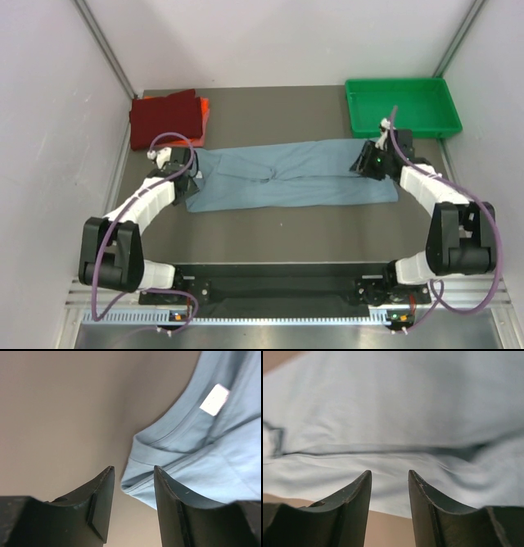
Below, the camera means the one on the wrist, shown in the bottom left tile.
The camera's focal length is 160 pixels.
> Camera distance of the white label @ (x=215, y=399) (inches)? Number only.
6.0
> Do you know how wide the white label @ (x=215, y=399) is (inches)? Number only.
0.7
